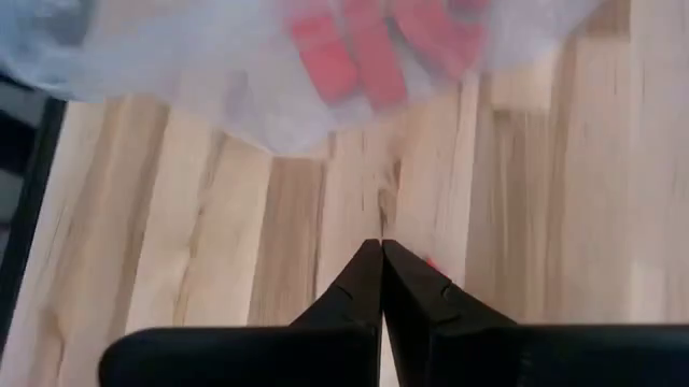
Can you tell me whether pixel (95, 51) or pixel (514, 256) is closer to the camera?
Answer:
pixel (514, 256)
What's the camera depth reading for pixel (486, 132), in inches? Leave out the unit.
Answer:
8.6
camera to pixel (280, 176) distance pls
Report lengths in inches. Leave out the unit.
Answer:
9.3
Say which is nearer to the lens: pixel (30, 120) or pixel (356, 139).
Answer:
pixel (356, 139)
Need depth of pixel (615, 34) from the camera. Report lengths in inches. Leave out the unit.
Answer:
8.4
Find the distance between pixel (280, 176) and pixel (95, 51). Report lengths in inches. Leave out the unit.
Answer:
7.8
What's the distance between pixel (30, 120) and pixel (356, 139), in inches? Leave out the unit.
Answer:
10.7
